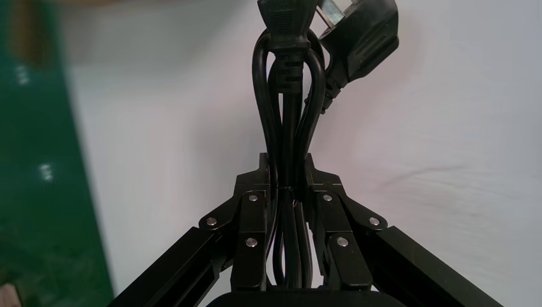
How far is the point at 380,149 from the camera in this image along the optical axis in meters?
0.199

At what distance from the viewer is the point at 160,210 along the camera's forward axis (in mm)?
305

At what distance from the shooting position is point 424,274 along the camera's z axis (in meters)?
0.080

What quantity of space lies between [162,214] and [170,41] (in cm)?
17.9

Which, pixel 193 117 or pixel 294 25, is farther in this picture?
pixel 193 117

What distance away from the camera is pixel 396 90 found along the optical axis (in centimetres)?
18.5

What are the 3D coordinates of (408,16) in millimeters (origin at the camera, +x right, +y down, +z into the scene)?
(85, -87, 172)

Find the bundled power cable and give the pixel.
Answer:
[285,96]

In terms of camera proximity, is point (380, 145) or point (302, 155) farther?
point (380, 145)

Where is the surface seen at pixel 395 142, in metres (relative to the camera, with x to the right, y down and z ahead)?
(0.087, -0.010, 0.193)

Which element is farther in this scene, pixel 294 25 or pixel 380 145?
pixel 380 145

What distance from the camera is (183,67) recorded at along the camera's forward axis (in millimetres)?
246

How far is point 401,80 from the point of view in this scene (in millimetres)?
182

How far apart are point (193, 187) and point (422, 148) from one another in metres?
0.204

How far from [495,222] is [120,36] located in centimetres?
34.3

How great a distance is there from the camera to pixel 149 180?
30.0 centimetres

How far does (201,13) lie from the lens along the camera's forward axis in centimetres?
22.5

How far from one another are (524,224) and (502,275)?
4.0cm
